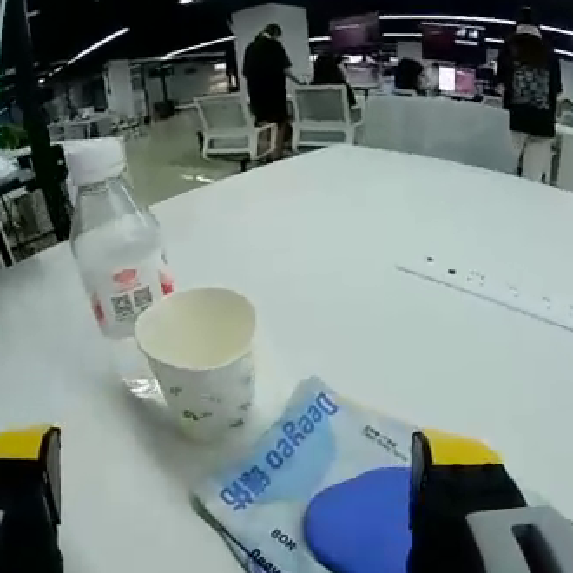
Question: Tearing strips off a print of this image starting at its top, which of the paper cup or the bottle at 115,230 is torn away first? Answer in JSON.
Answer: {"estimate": "the bottle"}

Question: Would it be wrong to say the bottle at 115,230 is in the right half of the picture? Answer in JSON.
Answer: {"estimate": "yes"}

